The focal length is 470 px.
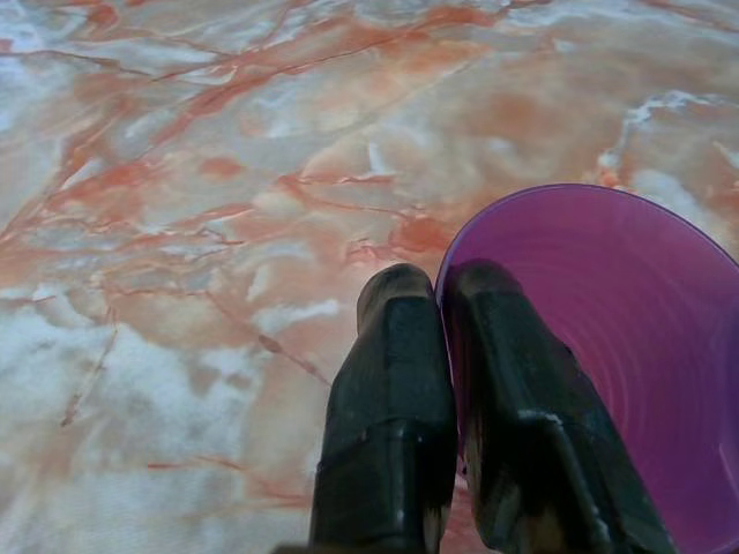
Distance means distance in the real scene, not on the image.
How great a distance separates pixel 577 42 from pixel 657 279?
1.042 ft

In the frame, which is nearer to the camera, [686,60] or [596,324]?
[596,324]

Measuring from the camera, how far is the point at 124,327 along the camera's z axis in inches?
7.90

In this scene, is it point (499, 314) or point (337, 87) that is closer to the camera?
point (499, 314)

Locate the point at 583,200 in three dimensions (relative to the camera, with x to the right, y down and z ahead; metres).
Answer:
(0.056, -0.020, 0.122)

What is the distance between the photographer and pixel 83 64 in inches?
14.08

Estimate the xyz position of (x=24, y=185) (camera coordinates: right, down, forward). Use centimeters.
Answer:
(-20.4, -5.2, 26.4)

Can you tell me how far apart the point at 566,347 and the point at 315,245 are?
6.75 inches

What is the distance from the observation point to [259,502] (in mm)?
156

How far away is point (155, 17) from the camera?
0.411m

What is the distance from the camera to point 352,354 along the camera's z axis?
0.075 metres

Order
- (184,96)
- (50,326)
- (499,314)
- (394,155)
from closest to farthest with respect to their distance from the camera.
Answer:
(499,314) < (50,326) < (394,155) < (184,96)

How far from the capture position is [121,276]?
21.9cm

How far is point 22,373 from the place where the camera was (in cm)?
18.7

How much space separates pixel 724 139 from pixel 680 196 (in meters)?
0.072

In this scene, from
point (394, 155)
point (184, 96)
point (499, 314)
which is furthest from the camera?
point (184, 96)

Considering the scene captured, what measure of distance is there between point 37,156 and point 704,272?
346mm

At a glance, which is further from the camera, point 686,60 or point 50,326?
point 686,60

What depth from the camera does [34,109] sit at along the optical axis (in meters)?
0.317

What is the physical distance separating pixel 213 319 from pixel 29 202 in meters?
0.146

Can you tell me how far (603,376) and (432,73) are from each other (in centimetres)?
26.9

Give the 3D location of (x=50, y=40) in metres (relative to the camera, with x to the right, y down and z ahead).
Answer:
(-0.276, -0.199, 0.385)

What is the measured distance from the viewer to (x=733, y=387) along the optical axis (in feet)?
0.365
